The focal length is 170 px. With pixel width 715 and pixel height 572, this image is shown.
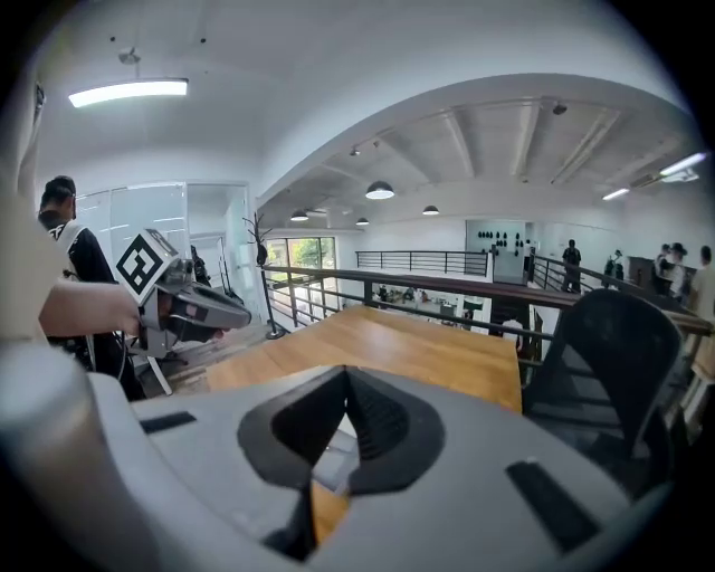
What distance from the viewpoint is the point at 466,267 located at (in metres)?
5.376

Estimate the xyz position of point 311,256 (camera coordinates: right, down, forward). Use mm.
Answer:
(-1642, -1207, 6972)

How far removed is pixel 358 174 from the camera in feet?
14.661

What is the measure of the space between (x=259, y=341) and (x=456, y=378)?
2.483 metres

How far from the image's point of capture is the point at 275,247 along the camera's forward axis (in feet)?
19.620

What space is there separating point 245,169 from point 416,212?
5604mm

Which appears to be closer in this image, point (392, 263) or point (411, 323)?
point (411, 323)

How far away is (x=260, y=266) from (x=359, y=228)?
537.0 centimetres

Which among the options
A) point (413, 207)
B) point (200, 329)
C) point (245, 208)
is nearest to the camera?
point (200, 329)

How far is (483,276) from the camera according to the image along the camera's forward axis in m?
5.081

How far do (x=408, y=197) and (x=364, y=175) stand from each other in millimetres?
2156

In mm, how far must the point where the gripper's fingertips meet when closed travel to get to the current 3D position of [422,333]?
814

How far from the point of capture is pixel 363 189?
5.587 m

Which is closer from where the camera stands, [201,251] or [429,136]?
[429,136]

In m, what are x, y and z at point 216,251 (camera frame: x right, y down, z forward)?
(-3.724, -0.922, 3.946)

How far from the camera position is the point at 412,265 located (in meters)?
6.543

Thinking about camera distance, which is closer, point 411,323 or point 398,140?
point 411,323

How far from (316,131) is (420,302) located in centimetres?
692.3

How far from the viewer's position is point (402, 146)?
3.260 meters

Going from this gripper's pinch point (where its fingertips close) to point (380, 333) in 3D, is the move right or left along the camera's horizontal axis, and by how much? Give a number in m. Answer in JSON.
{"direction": "right", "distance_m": 0.163}

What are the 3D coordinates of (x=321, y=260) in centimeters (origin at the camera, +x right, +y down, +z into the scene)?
(-127.0, -106.1, 731.4)

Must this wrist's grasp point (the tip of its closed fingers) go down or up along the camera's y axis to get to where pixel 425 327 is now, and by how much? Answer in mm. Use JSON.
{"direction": "down", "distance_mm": 180}

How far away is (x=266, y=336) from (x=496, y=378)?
2649mm

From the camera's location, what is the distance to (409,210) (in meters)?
5.930

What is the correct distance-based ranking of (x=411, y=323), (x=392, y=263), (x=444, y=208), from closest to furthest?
1. (x=411, y=323)
2. (x=444, y=208)
3. (x=392, y=263)

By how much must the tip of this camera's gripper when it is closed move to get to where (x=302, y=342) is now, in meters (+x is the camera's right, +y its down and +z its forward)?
(-0.232, 0.234, 0.697)

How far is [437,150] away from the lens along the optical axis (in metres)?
3.248
